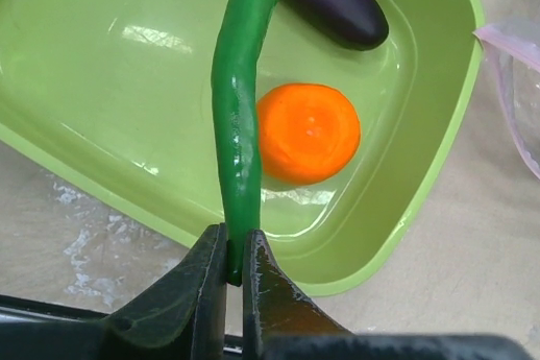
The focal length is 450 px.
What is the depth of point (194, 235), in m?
0.279
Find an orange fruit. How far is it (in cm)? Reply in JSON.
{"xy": [308, 118], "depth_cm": 32.1}
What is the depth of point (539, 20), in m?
0.443
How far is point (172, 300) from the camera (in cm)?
8.6
